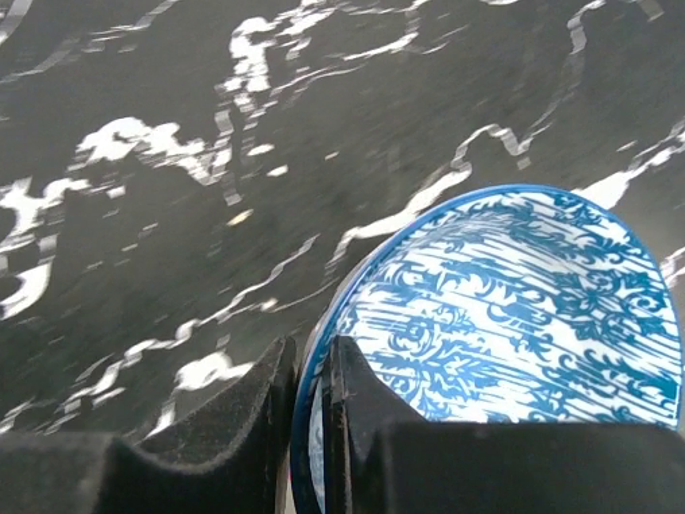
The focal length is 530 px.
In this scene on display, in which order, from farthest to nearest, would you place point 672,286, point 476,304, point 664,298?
point 672,286 → point 476,304 → point 664,298

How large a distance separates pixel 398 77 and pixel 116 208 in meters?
0.13

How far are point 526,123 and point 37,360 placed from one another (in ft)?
0.73

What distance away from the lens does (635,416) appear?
0.14m

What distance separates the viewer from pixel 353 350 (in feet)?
0.41

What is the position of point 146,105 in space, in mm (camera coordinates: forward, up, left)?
(227, 64, 83)

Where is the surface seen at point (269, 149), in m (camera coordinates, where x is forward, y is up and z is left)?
(0.216, 0.043, 0.030)

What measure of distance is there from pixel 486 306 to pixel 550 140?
7.4 centimetres

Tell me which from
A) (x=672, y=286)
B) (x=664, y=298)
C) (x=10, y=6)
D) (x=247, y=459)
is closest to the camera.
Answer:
(x=247, y=459)

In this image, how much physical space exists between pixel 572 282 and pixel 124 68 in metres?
0.20

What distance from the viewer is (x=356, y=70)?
0.21 meters

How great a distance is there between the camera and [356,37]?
0.21 m

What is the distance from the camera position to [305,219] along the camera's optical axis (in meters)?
0.21

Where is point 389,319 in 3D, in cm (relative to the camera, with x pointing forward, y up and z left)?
(16.4, -1.9, -1.4)

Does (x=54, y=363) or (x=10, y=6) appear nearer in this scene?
(x=54, y=363)

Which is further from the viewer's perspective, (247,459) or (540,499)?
(247,459)

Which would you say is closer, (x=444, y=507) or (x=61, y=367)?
(x=444, y=507)

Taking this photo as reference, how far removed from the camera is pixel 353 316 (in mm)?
159

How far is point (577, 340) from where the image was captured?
158mm

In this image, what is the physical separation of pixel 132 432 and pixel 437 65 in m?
0.19

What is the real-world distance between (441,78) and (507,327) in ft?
0.33

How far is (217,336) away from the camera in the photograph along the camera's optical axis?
8.29 inches

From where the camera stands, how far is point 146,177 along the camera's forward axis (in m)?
0.22
